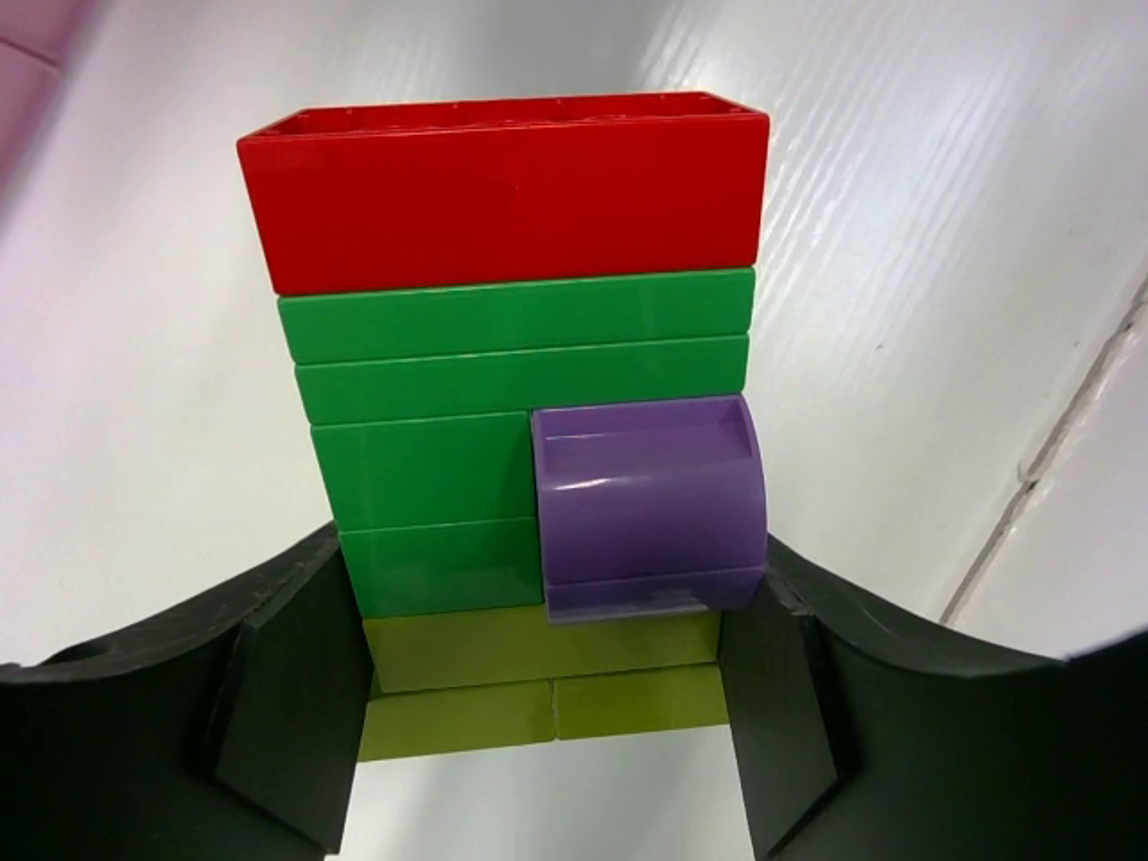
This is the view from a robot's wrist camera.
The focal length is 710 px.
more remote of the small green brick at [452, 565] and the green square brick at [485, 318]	the small green brick
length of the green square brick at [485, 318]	6.3cm
